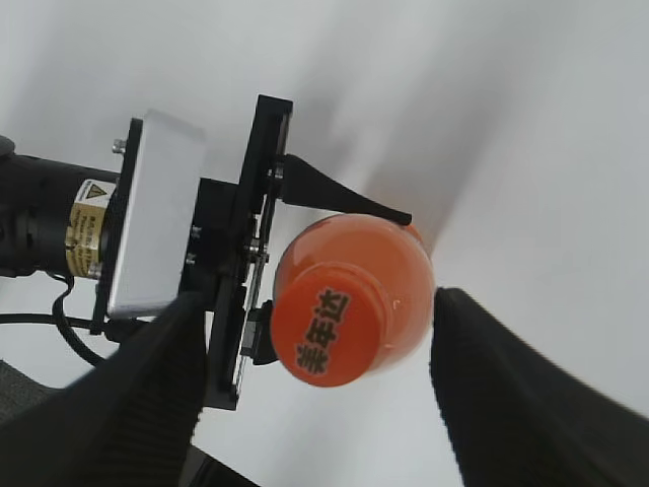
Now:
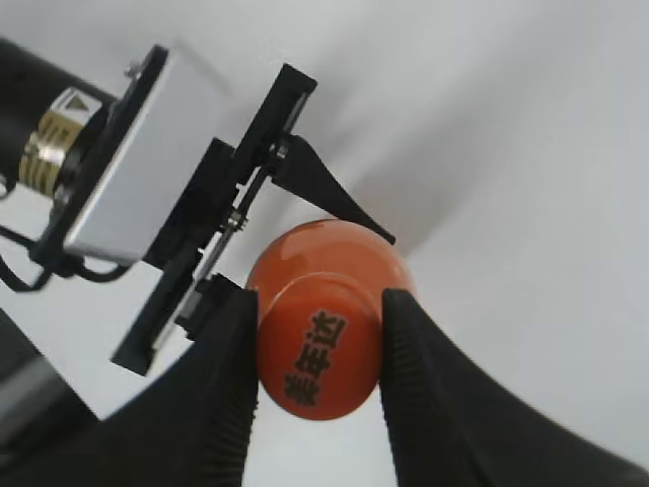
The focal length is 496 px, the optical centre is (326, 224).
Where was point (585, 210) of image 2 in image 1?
[605, 127]
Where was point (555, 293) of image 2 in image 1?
[602, 218]
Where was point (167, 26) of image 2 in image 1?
[163, 98]
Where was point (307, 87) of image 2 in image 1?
[286, 109]
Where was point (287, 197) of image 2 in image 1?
[312, 213]
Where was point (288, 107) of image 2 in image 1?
[275, 131]
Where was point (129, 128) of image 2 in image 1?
[129, 197]
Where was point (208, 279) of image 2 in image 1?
[258, 307]
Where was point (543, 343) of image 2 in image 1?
[607, 271]
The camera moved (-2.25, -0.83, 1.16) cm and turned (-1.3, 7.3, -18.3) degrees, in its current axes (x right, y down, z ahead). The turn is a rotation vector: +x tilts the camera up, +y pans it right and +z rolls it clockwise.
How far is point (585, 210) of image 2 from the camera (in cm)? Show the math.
Match in image 1: (605, 127)
Lens distortion: small
Without the rotation = (605, 127) rotated by (1.3, -7.3, 18.3) degrees = (545, 199)
Disparity in x = 545 - 585 = -40 px
Pixels from centre = 545 - 326 = 219 px
Depth = (focal length · move right - pixels from centre · move ahead) / disparity = (496 · (-2.25) - 219 · 1.16) / (-40) = (-1116 - 254.04) / (-40) = -1370.04 / (-40) = 34.3 cm
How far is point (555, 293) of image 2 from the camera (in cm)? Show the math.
Match in image 1: (602, 218)
Lens distortion: small
Without the rotation = (602, 218) rotated by (1.3, -7.3, 18.3) degrees = (516, 280)
Disparity in x = 516 - 555 = -39 px
Pixels from centre = 516 - 326 = 190 px
Depth = (focal length · move right - pixels from centre · move ahead) / disparity = (496 · (-2.25) - 190 · 1.16) / (-39) = (-1116 - 220.4) / (-39) = -1336.4 / (-39) = 34.3 cm
